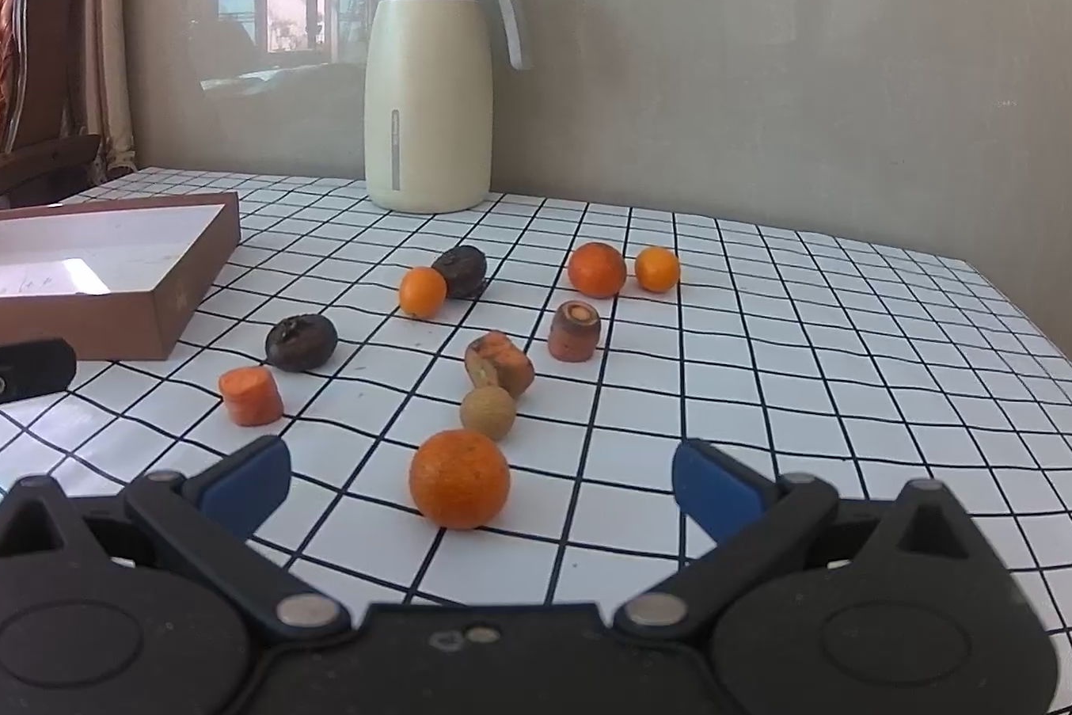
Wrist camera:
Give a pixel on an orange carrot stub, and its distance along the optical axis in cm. column 252, row 395, 26.8 cm
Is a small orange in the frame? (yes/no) yes
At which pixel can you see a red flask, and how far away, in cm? no red flask visible
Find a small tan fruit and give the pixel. column 488, row 412
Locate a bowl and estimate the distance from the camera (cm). not in the image
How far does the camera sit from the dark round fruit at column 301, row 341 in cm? 31.9
